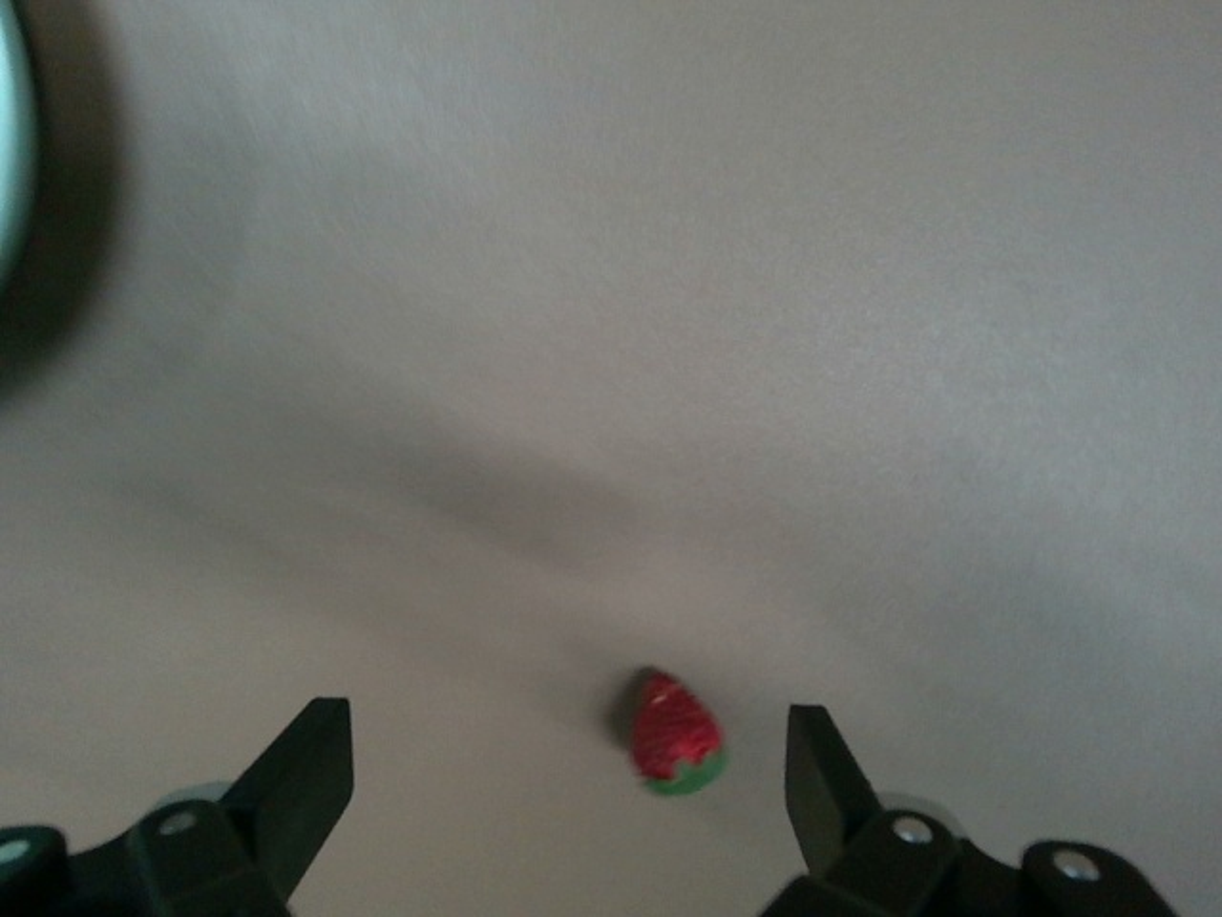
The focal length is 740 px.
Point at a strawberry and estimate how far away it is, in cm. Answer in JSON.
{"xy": [676, 734], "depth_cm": 23.6}
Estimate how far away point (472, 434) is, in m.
0.232
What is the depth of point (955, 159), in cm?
21.0
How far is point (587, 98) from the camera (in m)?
0.210
